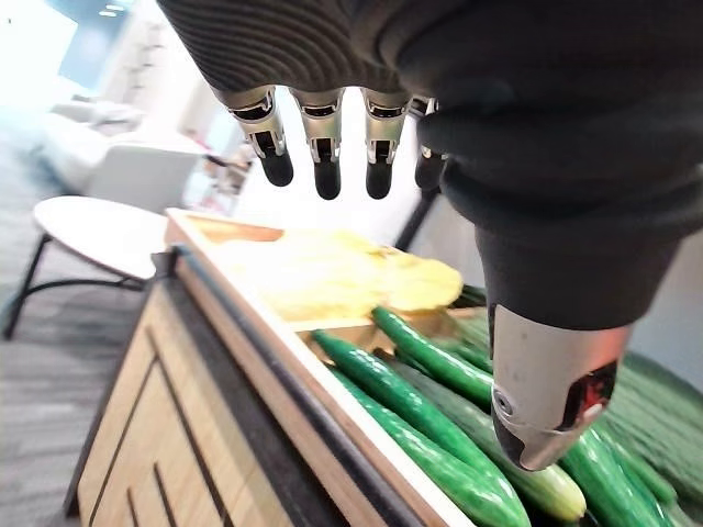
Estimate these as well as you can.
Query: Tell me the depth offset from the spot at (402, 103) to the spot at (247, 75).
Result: Around -4.7 centimetres
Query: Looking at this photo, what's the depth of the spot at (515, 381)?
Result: Around 7.6 centimetres
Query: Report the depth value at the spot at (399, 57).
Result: Around 6.1 centimetres
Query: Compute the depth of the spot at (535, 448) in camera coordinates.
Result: Around 8.7 centimetres
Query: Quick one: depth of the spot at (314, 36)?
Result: Around 7.3 centimetres
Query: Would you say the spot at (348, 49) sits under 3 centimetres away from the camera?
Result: No
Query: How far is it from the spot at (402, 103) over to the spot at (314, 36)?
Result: Around 7.0 centimetres
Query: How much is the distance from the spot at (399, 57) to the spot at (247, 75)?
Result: Around 4.8 centimetres
